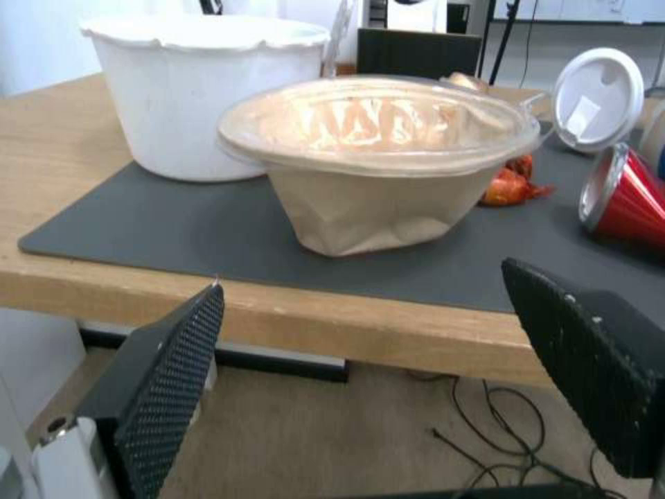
depth from camera for the shallow beige bowl located at 373,165
15.6 centimeters
Depth ordering question: point 195,461 in front of point 120,82 relative to the camera?
no
Check which of point 636,98 and point 339,407 is farther from the camera.
point 339,407
Checking: how far is point 630,360 from my camera right now?
6.8 centimeters
What distance is there between point 339,407 and the shallow beige bowl located at 373,165?
100.8 centimeters
